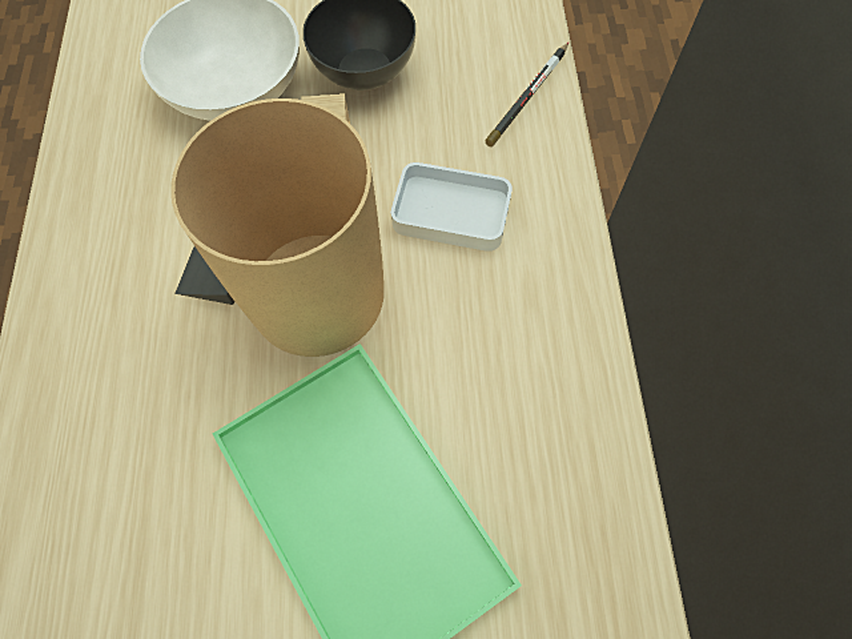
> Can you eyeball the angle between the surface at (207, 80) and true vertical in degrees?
88°.
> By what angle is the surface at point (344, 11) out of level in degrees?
71°.
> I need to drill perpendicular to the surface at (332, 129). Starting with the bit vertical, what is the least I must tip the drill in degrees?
90°.
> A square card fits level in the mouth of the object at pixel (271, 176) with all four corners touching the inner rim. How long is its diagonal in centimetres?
11.6 cm.
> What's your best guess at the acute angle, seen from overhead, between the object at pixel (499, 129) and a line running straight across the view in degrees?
56°.
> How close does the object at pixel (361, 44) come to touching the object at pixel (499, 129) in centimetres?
9.8 cm.
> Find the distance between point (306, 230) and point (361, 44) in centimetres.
21.6 cm.
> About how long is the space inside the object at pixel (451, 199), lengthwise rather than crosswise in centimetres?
9.0 cm.
